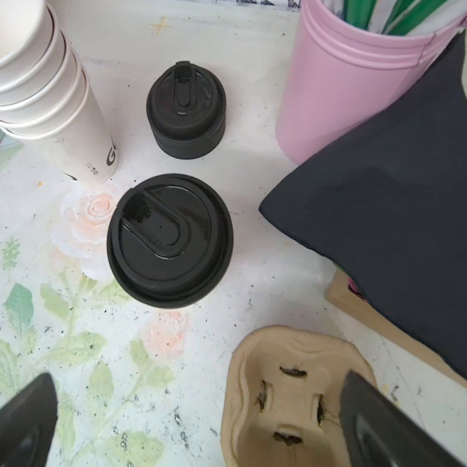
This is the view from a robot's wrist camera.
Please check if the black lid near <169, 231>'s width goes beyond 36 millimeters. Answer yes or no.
Yes

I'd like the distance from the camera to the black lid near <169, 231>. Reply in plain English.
The estimated depth of the black lid near <169, 231> from the camera is 188 millimeters.

